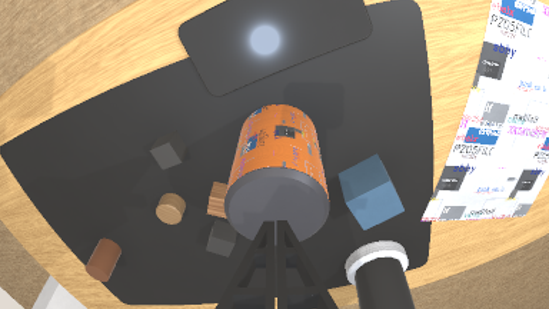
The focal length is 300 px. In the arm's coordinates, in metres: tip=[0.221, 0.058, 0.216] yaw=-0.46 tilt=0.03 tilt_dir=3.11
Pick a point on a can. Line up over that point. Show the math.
Can: at (278, 173)
Spot straight below the gripper: (279, 87)
Error right in the image ≈ 0.000 m
Error up in the image ≈ -0.017 m
Image right, in the arm's axes = (cos(yaw), sin(yaw)) = (cos(-0.46), sin(-0.46)) = (0.896, -0.444)
Image up, in the arm's axes = (-sin(yaw), cos(yaw)) = (0.444, 0.896)
Move = error right * image right + error up * image up = 0.000 * (0.896, -0.444) + (-0.017) * (0.444, 0.896) = (-0.008, -0.015) m
Target = tip + move = (0.221, 0.058) + (-0.008, -0.015) = (0.213, 0.043) m
Length of the move = sqrt((-0.008)^2 + (-0.015)^2) = 0.017 m
Lined up to begin with (within 0.02 m)? 0.017 < 0.02, so yes
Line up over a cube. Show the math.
Cube: at (371, 192)
Spot straight below the gripper: (279, 87)
Error right in the image ≈ 0.086 m
Error up in the image ≈ -0.084 m
Image right, in the arm's axes = (cos(yaw), sin(yaw)) = (cos(-0.46), sin(-0.46)) = (0.896, -0.444)
Image up, in the arm's axes = (-sin(yaw), cos(yaw)) = (0.444, 0.896)
Move = error right * image right + error up * image up = 0.086 * (0.896, -0.444) + (-0.084) * (0.444, 0.896) = (0.040, -0.113) m
Target = tip + move = (0.221, 0.058) + (0.040, -0.113) = (0.261, -0.055) m
Length of the move = sqrt(0.040^2 + (-0.113)^2) = 0.120 m
Lined up to begin with (within 0.02 m)? 0.120 >= 0.02, so no
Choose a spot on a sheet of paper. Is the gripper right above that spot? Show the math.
Sheet of paper: at (515, 110)
Spot straight below the gripper: (279, 87)
Error right in the image ≈ 0.274 m
Error up in the image ≈ -0.015 m
Image right, in the arm's axes = (cos(yaw), sin(yaw)) = (cos(-0.46), sin(-0.46)) = (0.896, -0.444)
Image up, in the arm's axes = (-sin(yaw), cos(yaw)) = (0.444, 0.896)
Move = error right * image right + error up * image up = 0.274 * (0.896, -0.444) + (-0.015) * (0.444, 0.896) = (0.239, -0.135) m
Target = tip + move = (0.221, 0.058) + (0.239, -0.135) = (0.460, -0.077) m
Length of the move = sqrt(0.239^2 + (-0.135)^2) = 0.274 m
Lined up (within 0.02 m)? 0.274 >= 0.02, so no
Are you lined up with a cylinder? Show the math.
Cylinder: at (170, 208)
Spot straight below the gripper: (279, 87)
Error right in the image ≈ -0.122 m
Error up in the image ≈ -0.130 m
Image right, in the arm's axes = (cos(yaw), sin(yaw)) = (cos(-0.46), sin(-0.46)) = (0.896, -0.444)
Image up, in the arm's axes = (-sin(yaw), cos(yaw)) = (0.444, 0.896)
Move = error right * image right + error up * image up = -0.122 * (0.896, -0.444) + (-0.130) * (0.444, 0.896) = (-0.167, -0.062) m
Target = tip + move = (0.221, 0.058) + (-0.167, -0.062) = (0.054, -0.004) m
Length of the move = sqrt((-0.167)^2 + (-0.062)^2) = 0.178 m
Lined up (within 0.02 m)? 0.178 >= 0.02, so no
